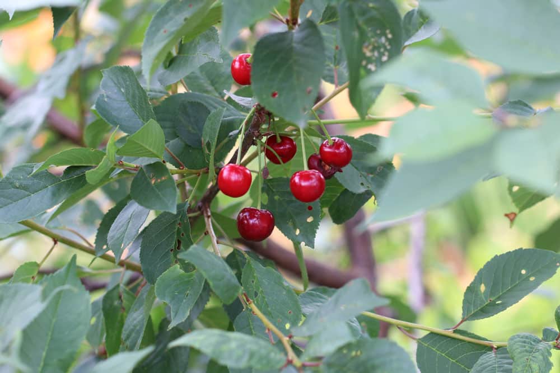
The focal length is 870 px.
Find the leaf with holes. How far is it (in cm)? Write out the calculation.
Position in the image: (233, 349)
Endpoints: (175, 340), (284, 360)
Span in pixels = sqrt((284 - 175)^2 + (360 - 340)^2) = 111 px
Real span: about 4.8 cm
Distance = focal length * real span / span in pixels = 870 * 4.8 / 111 = 37.6 cm
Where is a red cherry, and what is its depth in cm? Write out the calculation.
Position in the image: (255, 223)
Endpoints: (237, 222), (274, 225)
Span in pixels = sqrt((274 - 237)^2 + (225 - 222)^2) = 37 px
Real span: about 2.1 cm
Distance = focal length * real span / span in pixels = 870 * 2.1 / 37 = 49.4 cm
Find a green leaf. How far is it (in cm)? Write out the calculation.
Position in the image: (431, 79)
Endpoints: (366, 78), (483, 88)
Span in pixels = sqrt((483 - 366)^2 + (88 - 78)^2) = 117 px
Real span: about 4.4 cm
Distance = focal length * real span / span in pixels = 870 * 4.4 / 117 = 32.7 cm
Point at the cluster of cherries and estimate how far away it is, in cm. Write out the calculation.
Position in the image: (278, 155)
Endpoints: (250, 55), (270, 234)
Span in pixels = sqrt((270 - 250)^2 + (234 - 55)^2) = 180 px
Real span: about 10.3 cm
Distance = focal length * real span / span in pixels = 870 * 10.3 / 180 = 49.8 cm
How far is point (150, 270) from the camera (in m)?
0.49
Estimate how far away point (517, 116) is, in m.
0.53
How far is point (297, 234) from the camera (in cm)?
51.7
